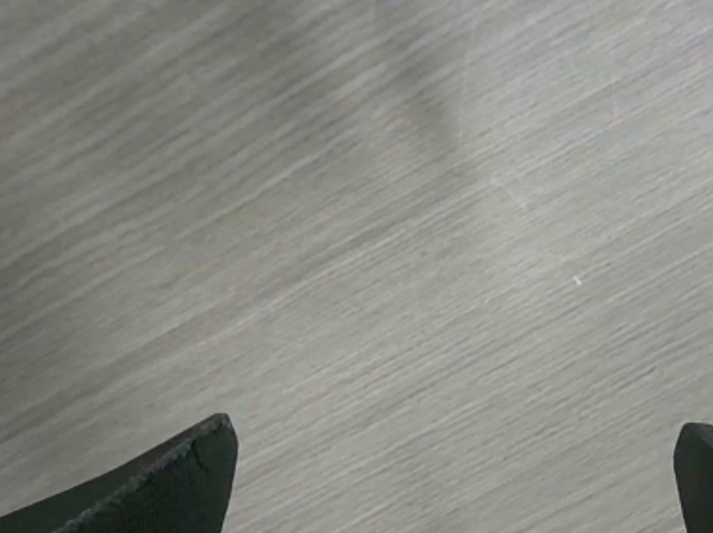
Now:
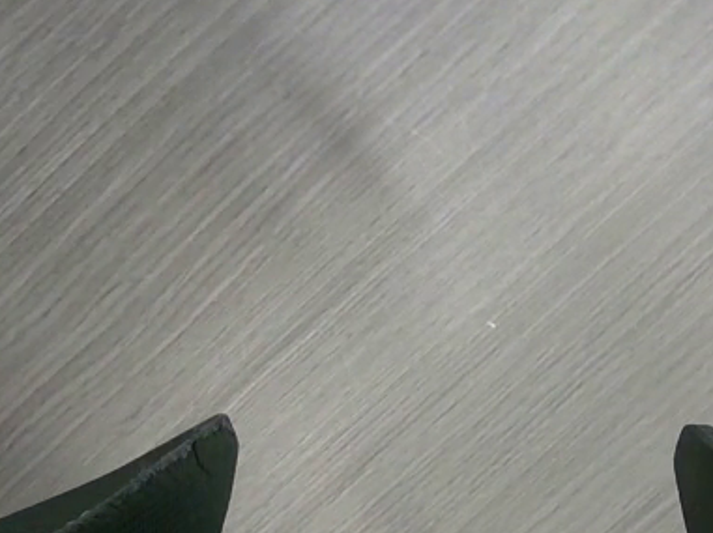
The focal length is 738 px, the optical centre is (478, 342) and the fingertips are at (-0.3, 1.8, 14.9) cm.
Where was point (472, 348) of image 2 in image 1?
[547, 303]
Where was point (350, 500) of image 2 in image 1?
[376, 436]
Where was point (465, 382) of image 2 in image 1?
[531, 337]
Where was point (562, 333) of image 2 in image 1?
[648, 310]
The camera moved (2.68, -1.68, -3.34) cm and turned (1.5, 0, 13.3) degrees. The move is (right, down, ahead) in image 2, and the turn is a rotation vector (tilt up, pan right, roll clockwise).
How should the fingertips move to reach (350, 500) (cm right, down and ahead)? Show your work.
Same point in image 1: (376, 436)
Lens distortion: small
With the camera's turn undone = (376, 436) rotated by (-1.5, 0, -13.3) degrees = (402, 477)
Parallax in x = 402 - 350 = 52 px
Pixels from centre = 402 - 478 = -76 px
Depth = (focal length × move right - pixels from centre × move ahead) / parallax = (738 × 2.68 - (-76) × (-3.34)) / 52 = (1977.84 - 253.84) / 52 = 1724 / 52 = 33.2 cm
Right of the camera = (x - centre x) × depth / focal length = (350 - 478) × 33.2 / 738 = -5.8 cm
Down from the camera = (y - centre y) × depth / focal length = (500 - 342) × 33.2 / 738 = 7.1 cm
Offset = (right, down, depth) - fingertips = (-5.8, 7.1, 33.2) - (-0.3, 1.8, 14.9) = (-5.5, 5.3, 18.3) cm
Between the fingers? no
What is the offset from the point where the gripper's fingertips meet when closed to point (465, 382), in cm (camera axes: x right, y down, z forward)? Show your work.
Same point in image 1: (531, 337)
Lens distortion: small
With the camera's turn undone = (531, 337) rotated by (-1.5, 0, -13.3) degrees = (531, 344)
Parallax in x = 531 - 465 = 66 px
Pixels from centre = 531 - 478 = 53 px
Depth = (focal length × move right - pixels from centre × move ahead) / parallax = (738 × 2.68 - 53 × (-3.34)) / 66 = (1977.84 - (-177.02)) / 66 = 2154.86 / 66 = 32.6 cm
Right of the camera = (x - centre x) × depth / focal length = (465 - 478) × 32.6 / 738 = -0.6 cm
Down from the camera = (y - centre y) × depth / focal length = (382 - 342) × 32.6 / 738 = 1.8 cm
Offset = (right, down, depth) - fingertips = (-0.6, 1.8, 32.6) - (-0.3, 1.8, 14.9) = (-0.3, 0.0, 17.7) cm
Between the fingers? no
